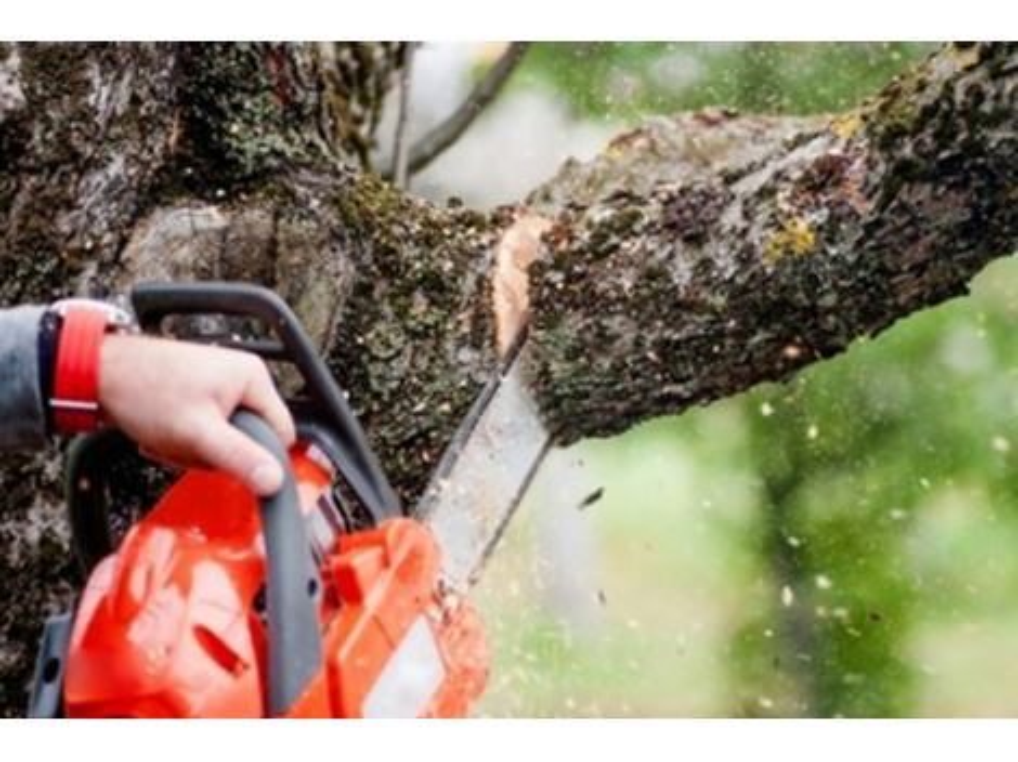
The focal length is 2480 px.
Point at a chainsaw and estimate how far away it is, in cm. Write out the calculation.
Pixel: (284, 557)
Endpoints: (42, 639), (544, 453)
Apparent size = sqrt((544 - 42)**2 + (639 - 453)**2) = 535 px
Actual size ~ 28.4 cm
Distance from the camera = focal length * actual size / apparent size = 2480 * 28.4 / 535 = 131.6 cm
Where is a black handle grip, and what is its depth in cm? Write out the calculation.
Pixel: (286, 581)
Endpoints: (260, 418), (297, 698)
Apparent size = sqrt((297 - 260)**2 + (698 - 418)**2) = 282 px
Actual size ~ 14.4 cm
Distance from the camera = focal length * actual size / apparent size = 2480 * 14.4 / 282 = 126.6 cm
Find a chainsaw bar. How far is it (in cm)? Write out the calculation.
Pixel: (484, 473)
Endpoints: (445, 583), (523, 338)
Apparent size = sqrt((523 - 445)**2 + (583 - 338)**2) = 257 px
Actual size ~ 18.5 cm
Distance from the camera = focal length * actual size / apparent size = 2480 * 18.5 / 257 = 178.5 cm
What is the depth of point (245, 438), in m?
1.28
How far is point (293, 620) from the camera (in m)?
1.26
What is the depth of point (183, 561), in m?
1.28
